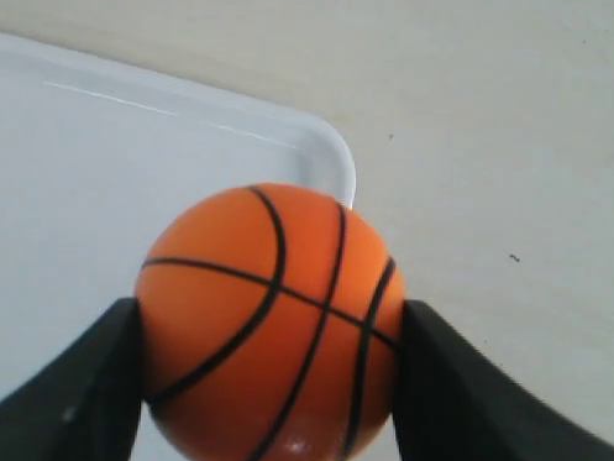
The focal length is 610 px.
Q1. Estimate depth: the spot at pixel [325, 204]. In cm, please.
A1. about 11.7 cm

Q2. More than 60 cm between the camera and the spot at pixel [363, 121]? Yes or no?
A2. no

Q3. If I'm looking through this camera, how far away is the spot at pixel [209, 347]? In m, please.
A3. about 0.102 m

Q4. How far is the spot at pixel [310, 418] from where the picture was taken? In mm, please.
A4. about 105 mm

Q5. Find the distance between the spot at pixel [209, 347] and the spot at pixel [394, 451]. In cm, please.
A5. about 21.0 cm

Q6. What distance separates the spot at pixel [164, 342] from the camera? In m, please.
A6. about 0.106 m

